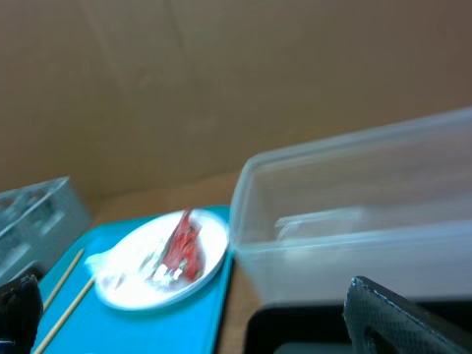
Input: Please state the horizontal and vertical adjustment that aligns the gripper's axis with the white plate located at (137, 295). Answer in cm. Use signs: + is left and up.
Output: [+7.0, -23.1]
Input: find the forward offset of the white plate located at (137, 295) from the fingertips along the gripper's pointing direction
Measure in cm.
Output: 22.8
